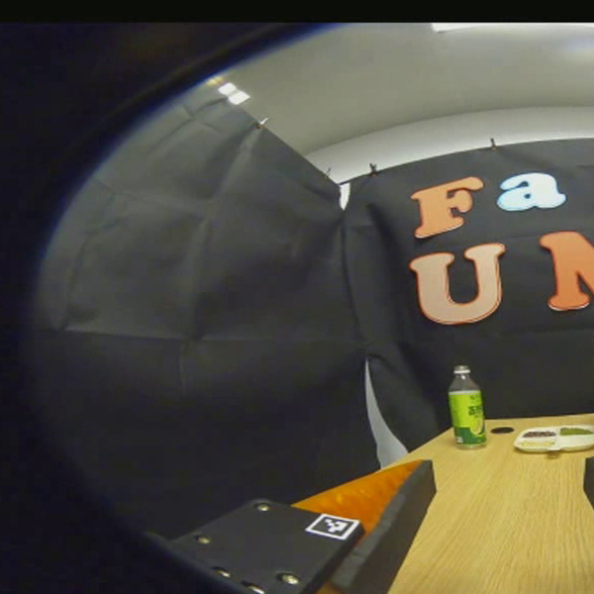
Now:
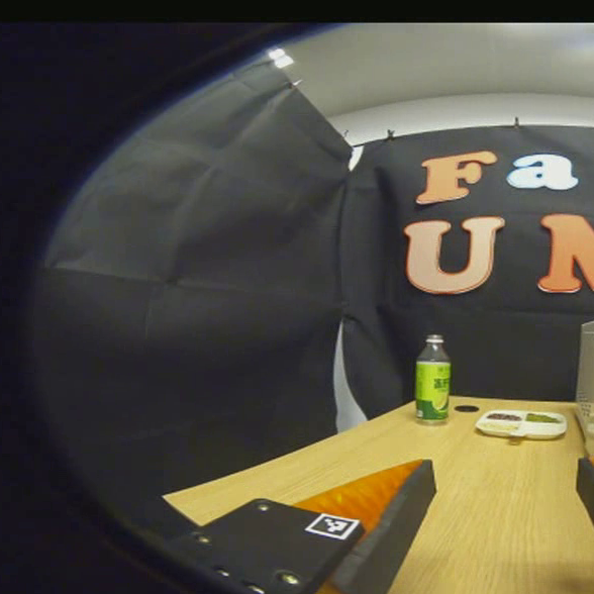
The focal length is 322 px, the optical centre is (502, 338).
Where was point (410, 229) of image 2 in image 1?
[415, 264]
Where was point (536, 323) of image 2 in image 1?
[554, 342]
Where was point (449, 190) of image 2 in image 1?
[444, 221]
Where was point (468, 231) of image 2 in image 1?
[471, 260]
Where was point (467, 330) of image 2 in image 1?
[490, 357]
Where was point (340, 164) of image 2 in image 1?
[331, 203]
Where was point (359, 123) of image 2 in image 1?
[338, 159]
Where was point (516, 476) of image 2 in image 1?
[560, 486]
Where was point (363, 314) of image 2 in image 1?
[386, 352]
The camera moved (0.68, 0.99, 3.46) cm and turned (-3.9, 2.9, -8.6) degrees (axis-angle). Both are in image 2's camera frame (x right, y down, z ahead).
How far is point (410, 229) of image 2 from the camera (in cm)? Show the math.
Match in image 1: (415, 264)
Lens distortion: too large to triangulate
Depth by eye ≈ 104.2 cm
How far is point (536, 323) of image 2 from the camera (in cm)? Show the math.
Match in image 1: (554, 342)
Lens distortion: small
With the camera's turn undone = (554, 342) rotated by (3.9, -2.9, 8.6) degrees = (538, 327)
Shift in y = 327 − 323 = 4 px, too small to triangulate
Depth by eye ≈ 92.5 cm
